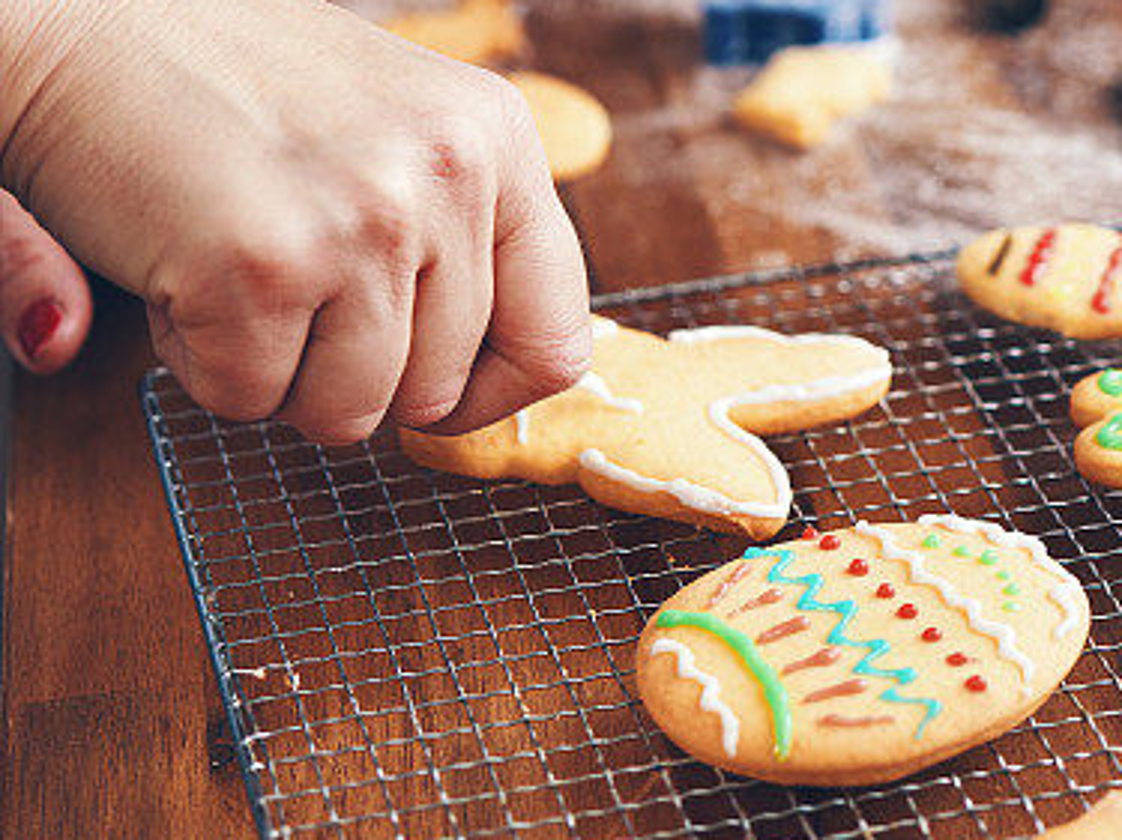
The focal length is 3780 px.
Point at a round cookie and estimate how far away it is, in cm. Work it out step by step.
Location: (860, 653)
Edge pixels: (638, 689), (1087, 611)
Size in the image = sqrt((1087 - 638)**2 + (689 - 611)**2) = 456 px
Real size ~ 8.2 cm
Depth = focal length * real size / size in the image = 3780 * 8.2 / 456 = 68.0 cm
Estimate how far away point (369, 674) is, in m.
0.688
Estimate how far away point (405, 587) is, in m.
0.707
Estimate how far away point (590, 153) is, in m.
0.841
